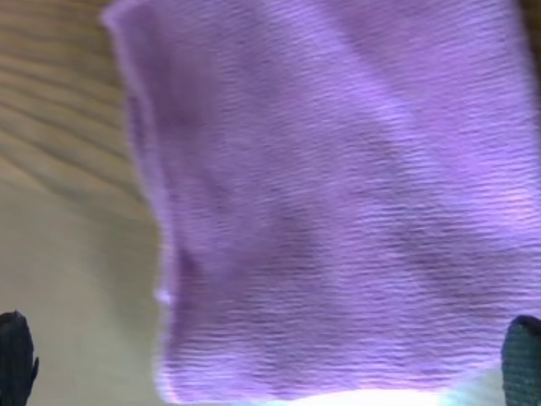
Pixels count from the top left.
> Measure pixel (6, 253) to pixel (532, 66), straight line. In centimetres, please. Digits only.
28.7
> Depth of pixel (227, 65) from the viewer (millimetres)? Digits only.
184
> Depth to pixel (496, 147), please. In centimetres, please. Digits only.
15.0
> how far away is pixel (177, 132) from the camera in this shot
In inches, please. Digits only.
7.7
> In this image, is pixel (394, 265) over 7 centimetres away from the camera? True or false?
True
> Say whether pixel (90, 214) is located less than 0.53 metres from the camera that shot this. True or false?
True
